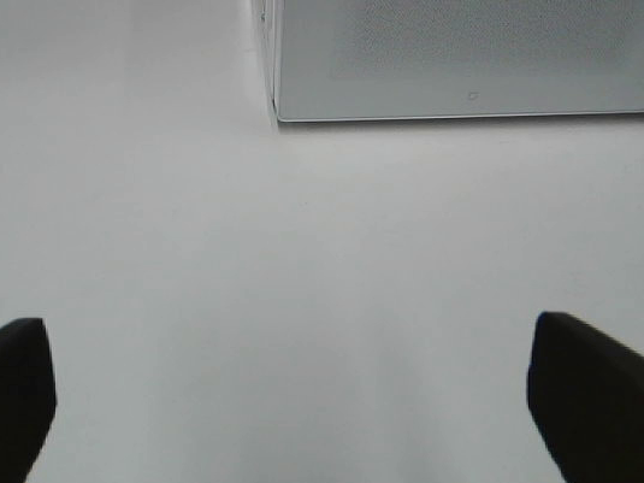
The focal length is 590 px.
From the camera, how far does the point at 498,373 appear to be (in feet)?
1.387

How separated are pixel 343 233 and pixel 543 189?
190 millimetres

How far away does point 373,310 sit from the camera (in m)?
0.449

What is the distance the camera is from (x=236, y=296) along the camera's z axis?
0.447 meters

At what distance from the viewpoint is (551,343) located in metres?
0.117

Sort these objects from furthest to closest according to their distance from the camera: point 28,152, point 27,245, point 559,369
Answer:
point 28,152
point 27,245
point 559,369

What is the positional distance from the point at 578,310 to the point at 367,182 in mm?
196

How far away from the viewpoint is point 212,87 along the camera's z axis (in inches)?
24.02

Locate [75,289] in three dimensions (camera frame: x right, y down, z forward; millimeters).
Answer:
(-185, 36, 443)

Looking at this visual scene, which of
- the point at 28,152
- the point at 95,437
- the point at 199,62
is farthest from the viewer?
the point at 199,62

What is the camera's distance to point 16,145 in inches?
21.15

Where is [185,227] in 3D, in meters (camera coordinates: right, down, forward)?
(-0.113, -0.012, 0.487)

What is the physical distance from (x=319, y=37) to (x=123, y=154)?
20.8cm

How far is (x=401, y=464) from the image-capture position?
0.379 meters

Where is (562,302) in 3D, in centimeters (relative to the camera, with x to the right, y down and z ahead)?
(18.1, 4.6, 46.5)

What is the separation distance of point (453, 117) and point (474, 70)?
68mm

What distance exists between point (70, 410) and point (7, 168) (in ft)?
0.812

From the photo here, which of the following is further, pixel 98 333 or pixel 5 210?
pixel 5 210

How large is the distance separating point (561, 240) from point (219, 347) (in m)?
0.292

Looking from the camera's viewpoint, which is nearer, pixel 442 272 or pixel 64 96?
pixel 442 272

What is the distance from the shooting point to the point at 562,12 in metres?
0.497

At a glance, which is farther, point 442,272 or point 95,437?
point 442,272

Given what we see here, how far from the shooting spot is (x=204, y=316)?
0.435 meters
